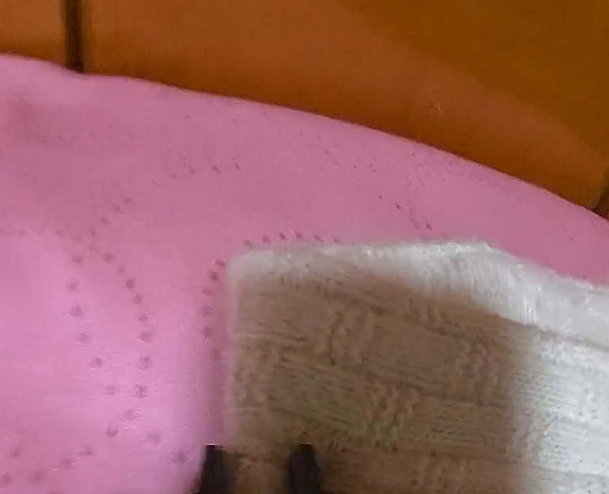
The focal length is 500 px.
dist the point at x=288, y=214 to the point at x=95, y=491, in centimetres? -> They're about 12.3 centimetres apart.
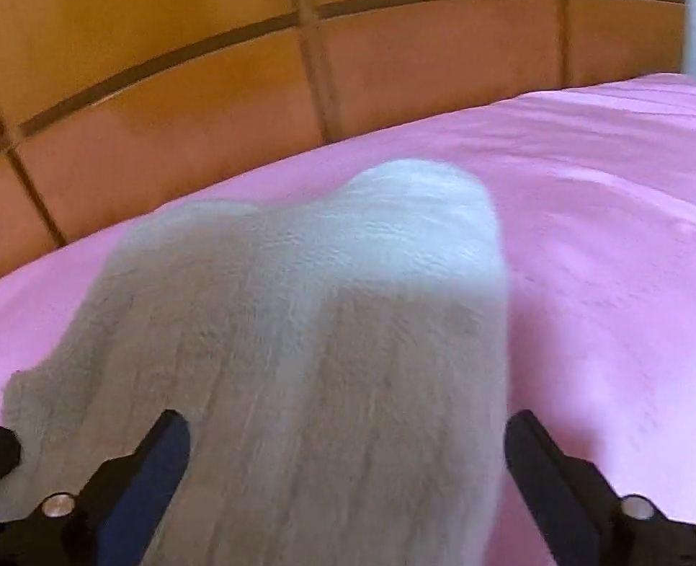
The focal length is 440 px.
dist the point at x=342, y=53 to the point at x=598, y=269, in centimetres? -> They're about 32.8 centimetres apart.
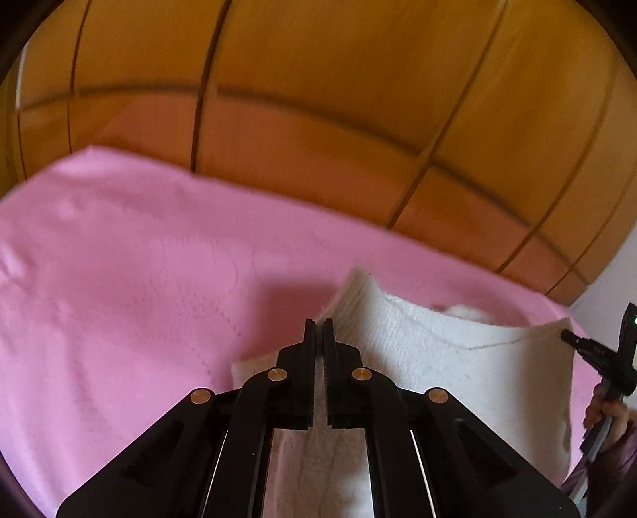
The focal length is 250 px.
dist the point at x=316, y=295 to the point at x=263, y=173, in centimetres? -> They're about 23.9 centimetres apart.
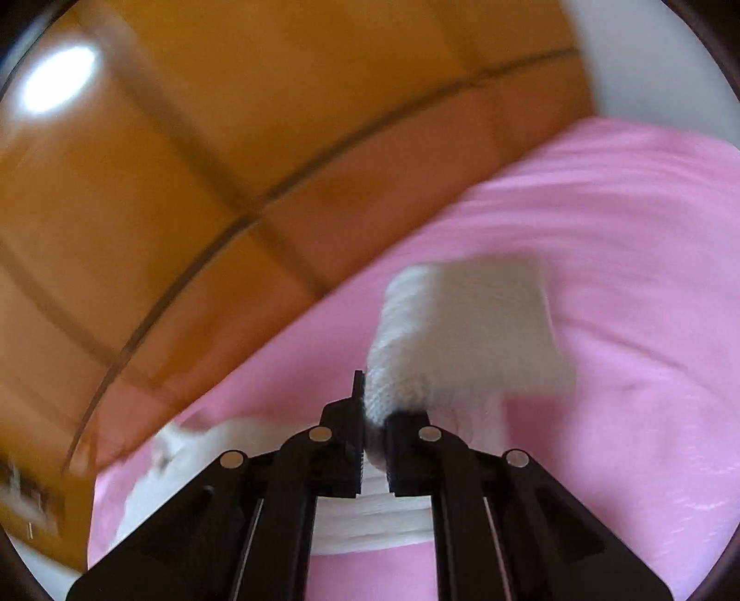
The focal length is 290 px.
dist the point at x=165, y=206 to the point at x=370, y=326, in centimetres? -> They're about 29.3 centimetres apart.
